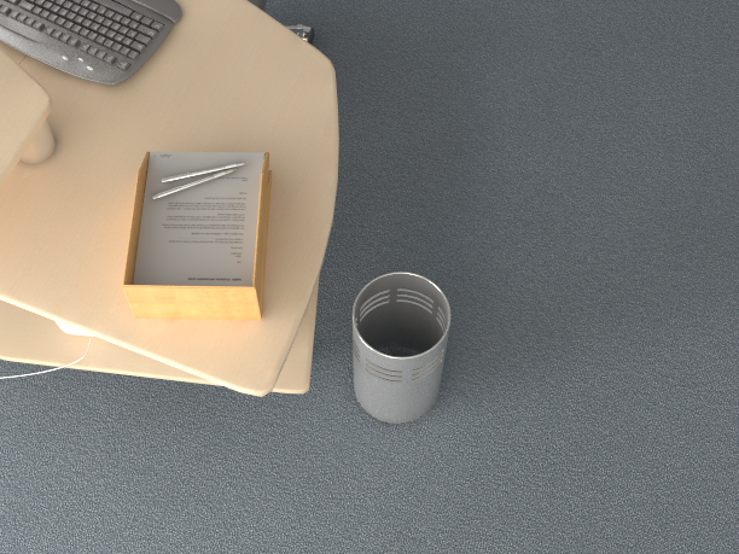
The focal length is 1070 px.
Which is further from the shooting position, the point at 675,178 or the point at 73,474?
the point at 675,178

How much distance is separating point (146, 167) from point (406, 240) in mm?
1008

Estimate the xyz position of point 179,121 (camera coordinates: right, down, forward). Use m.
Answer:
(-0.37, -0.30, 2.08)

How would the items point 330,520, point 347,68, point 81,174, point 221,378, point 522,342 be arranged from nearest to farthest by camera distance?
1. point 221,378
2. point 81,174
3. point 330,520
4. point 522,342
5. point 347,68

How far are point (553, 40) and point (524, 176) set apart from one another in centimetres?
47

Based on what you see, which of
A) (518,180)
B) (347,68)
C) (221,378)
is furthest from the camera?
(347,68)

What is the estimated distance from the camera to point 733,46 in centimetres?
311

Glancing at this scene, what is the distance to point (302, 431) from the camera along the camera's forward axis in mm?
2540

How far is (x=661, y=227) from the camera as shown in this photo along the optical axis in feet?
9.26

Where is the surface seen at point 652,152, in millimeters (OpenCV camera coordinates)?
(746, -326, 2934)

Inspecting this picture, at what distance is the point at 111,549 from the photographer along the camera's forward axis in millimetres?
2394

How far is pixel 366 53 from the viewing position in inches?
122

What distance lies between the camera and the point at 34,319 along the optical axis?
7.77 ft

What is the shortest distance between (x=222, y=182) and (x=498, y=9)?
153cm

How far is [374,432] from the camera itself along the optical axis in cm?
254

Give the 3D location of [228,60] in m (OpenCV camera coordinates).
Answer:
(-0.28, -0.43, 2.15)

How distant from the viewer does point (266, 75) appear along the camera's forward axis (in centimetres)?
213

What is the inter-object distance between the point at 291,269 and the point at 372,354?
1.36 ft

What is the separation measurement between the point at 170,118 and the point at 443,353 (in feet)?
2.53

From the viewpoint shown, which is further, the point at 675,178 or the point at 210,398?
the point at 675,178

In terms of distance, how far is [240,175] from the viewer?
193 centimetres

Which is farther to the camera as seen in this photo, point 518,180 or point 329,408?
point 518,180

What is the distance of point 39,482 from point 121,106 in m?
0.95
